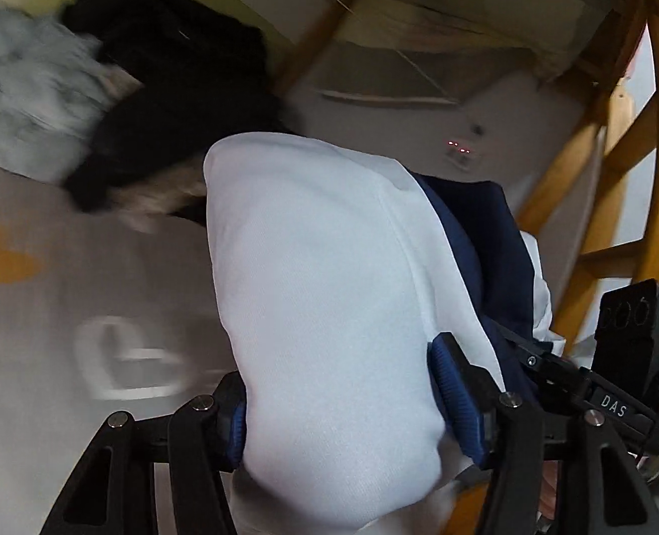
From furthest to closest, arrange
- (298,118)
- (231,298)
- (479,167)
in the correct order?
(298,118)
(479,167)
(231,298)

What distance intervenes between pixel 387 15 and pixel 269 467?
1171mm

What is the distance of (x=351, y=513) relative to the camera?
0.067 m

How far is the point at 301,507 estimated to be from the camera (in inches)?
2.71

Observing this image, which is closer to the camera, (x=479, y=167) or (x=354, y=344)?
(x=354, y=344)

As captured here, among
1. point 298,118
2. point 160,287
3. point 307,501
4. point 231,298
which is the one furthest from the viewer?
point 298,118

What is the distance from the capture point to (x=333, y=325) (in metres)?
0.092

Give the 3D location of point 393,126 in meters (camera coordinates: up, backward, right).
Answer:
(0.439, -0.871, 0.195)

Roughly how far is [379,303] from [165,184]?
614mm

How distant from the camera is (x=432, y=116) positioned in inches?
31.74

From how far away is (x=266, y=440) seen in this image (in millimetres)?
76

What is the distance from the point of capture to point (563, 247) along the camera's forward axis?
574 millimetres

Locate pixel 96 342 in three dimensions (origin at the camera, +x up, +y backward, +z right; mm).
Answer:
(-86, -269, -267)

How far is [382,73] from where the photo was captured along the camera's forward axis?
795mm

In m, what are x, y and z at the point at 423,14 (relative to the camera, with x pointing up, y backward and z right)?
(0.811, -0.706, 0.282)

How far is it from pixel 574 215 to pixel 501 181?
0.725 feet

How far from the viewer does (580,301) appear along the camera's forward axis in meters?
0.502

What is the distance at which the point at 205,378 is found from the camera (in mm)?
339

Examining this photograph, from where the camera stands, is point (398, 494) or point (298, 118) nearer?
point (398, 494)

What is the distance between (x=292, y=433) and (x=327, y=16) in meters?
1.344

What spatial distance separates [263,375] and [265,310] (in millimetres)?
20

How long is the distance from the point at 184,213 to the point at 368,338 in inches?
25.64
